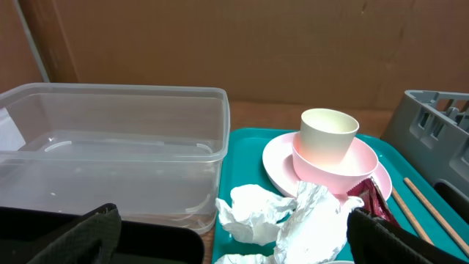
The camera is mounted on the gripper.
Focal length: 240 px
In this shot, the vertical image direction of the pink bowl @ (355,163) with respect to the napkin @ (293,221) is up.
toward the napkin @ (293,221), the camera-relative depth direction for the small white cup: closer
The answer for where the napkin @ (293,221) is vertically in the image relative to the small white cup is down.
Compared with the napkin @ (293,221), the pink bowl @ (355,163) is, in distance from the camera, farther.
To be horizontally centred in the photo, the small white cup would need to move left.
